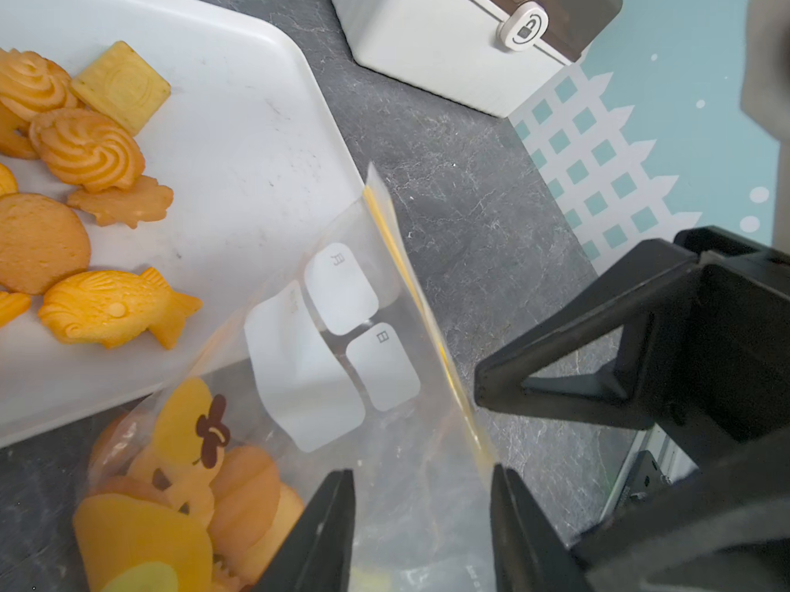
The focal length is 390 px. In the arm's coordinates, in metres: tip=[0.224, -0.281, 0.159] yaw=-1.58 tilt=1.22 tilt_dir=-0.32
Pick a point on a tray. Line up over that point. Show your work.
Tray: pixel (242, 143)
Spot straight below the gripper: (228, 535)
Gap right in the image: about -0.055 m (measured parallel to the ground, though from here the point appears right of the landing spot)
Gap up in the image: about 0.231 m
Image right, in the arm's axes = (cos(yaw), sin(yaw)) = (cos(-1.58), sin(-1.58)) = (-0.009, -1.000)
Image up, in the arm's axes = (-sin(yaw), cos(yaw)) = (1.000, -0.009)
Move = gap right * image right + gap up * image up = -0.055 * (-0.009, -1.000) + 0.231 * (1.000, -0.009) = (0.231, 0.053) m
Target = tip + move = (0.224, -0.281) + (0.231, 0.053) = (0.455, -0.228) m
Distance to move = sqrt(0.231^2 + 0.053^2) = 0.237 m
Already lined up (within 0.02 m)? 0.237 >= 0.02, so no
